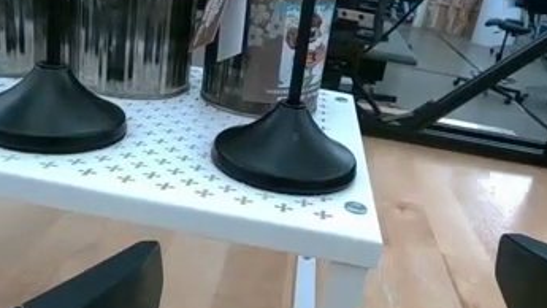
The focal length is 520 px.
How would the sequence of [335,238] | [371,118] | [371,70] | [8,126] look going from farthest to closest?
1. [371,70]
2. [371,118]
3. [8,126]
4. [335,238]

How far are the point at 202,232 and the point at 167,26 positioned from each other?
152 mm

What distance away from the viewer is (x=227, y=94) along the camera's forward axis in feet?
1.011

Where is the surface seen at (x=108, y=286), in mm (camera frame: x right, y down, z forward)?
(-26, 21, 82)

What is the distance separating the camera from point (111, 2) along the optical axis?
0.291 m

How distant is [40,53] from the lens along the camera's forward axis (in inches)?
12.35

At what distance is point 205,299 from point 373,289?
13.4cm

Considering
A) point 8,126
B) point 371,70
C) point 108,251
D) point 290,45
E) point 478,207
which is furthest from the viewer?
point 371,70

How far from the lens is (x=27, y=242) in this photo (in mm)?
390

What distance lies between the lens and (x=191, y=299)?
357mm

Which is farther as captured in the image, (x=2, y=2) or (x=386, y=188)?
(x=386, y=188)

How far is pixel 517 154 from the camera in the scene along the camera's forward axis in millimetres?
762

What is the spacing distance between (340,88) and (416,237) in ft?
1.031

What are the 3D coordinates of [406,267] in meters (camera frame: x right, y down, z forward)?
(0.116, 0.098, 0.442)

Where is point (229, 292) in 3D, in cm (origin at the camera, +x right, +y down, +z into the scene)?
(-3.2, 10.1, 37.1)

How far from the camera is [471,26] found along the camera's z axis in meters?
4.190

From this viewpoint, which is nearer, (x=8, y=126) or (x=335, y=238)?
(x=335, y=238)

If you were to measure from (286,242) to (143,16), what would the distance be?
16.8 centimetres

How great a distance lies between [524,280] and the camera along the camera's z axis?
96 mm

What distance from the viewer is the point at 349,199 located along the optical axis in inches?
8.73

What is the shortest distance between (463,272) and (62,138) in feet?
1.187

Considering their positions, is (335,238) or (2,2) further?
(2,2)

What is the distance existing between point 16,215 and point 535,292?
0.421 meters
